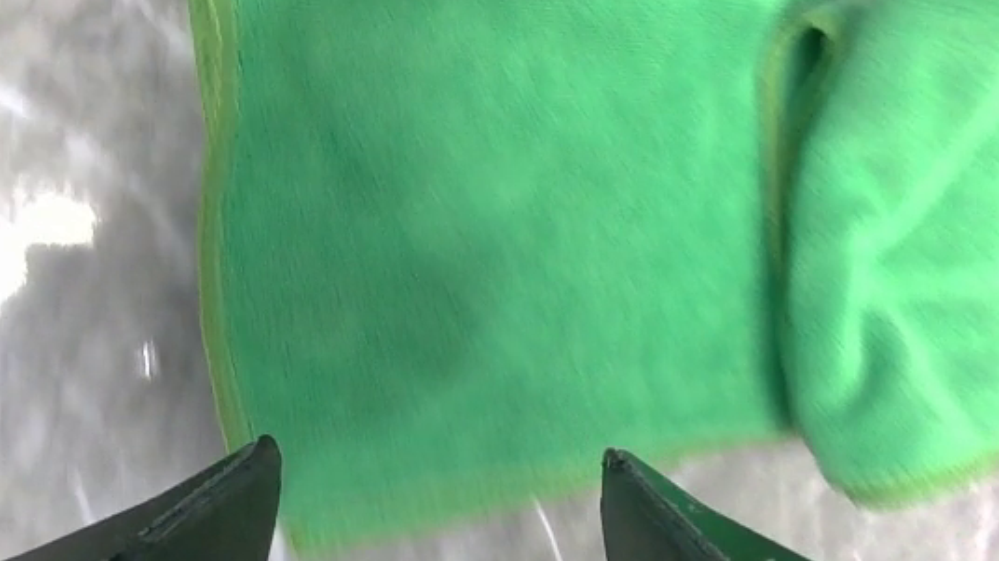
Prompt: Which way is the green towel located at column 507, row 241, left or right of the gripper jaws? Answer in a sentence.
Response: The side of the gripper that the green towel located at column 507, row 241 is on is the right.

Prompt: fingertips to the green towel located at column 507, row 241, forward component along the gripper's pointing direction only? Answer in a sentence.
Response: Projected onto the approach axis, the distance from the fingertips to the green towel located at column 507, row 241 comes to 7.0cm.

